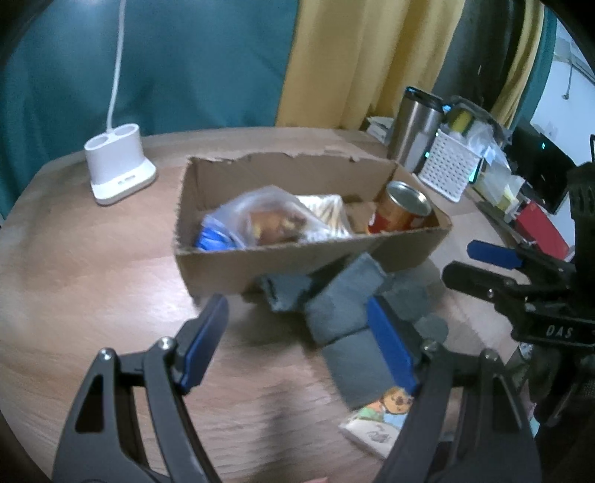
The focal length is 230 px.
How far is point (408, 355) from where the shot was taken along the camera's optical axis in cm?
6.7

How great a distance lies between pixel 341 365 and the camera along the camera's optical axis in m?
0.13

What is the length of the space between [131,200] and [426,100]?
497mm

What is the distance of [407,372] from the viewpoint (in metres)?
0.06

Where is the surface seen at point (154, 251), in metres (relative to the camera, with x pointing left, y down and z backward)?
(0.143, 0.011, -0.196)

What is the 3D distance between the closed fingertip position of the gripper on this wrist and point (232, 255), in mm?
47

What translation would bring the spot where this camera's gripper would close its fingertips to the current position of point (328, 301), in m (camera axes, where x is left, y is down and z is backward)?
(-0.021, 0.006, -0.018)

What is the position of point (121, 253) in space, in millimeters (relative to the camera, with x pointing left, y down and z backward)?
(182, 13, -184)

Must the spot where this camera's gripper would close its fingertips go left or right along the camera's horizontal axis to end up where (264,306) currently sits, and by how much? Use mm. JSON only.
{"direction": "left", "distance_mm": 27}

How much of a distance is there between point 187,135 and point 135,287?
0.35 m

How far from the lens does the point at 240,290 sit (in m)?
0.18

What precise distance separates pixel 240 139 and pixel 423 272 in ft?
1.27

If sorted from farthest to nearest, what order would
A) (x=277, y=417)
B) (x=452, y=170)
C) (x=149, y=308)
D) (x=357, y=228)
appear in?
(x=452, y=170)
(x=357, y=228)
(x=149, y=308)
(x=277, y=417)

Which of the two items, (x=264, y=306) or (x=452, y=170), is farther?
(x=452, y=170)

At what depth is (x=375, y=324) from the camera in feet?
0.32

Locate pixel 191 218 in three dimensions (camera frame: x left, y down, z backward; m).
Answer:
(0.098, -0.021, -0.194)

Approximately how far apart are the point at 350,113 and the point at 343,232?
1.460 ft

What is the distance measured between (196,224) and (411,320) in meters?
0.21

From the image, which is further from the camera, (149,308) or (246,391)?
(149,308)

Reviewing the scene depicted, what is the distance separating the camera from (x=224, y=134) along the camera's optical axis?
0.41 meters

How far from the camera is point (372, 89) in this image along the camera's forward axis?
489mm

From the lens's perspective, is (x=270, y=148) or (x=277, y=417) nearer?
(x=277, y=417)

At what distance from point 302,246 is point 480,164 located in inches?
21.35

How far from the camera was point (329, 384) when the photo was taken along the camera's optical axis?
0.14 meters

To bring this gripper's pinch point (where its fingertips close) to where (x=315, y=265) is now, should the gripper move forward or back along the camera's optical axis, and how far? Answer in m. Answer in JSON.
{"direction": "forward", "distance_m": 0.040}

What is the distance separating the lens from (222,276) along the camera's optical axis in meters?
0.15

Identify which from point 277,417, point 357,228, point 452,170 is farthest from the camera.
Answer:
point 452,170
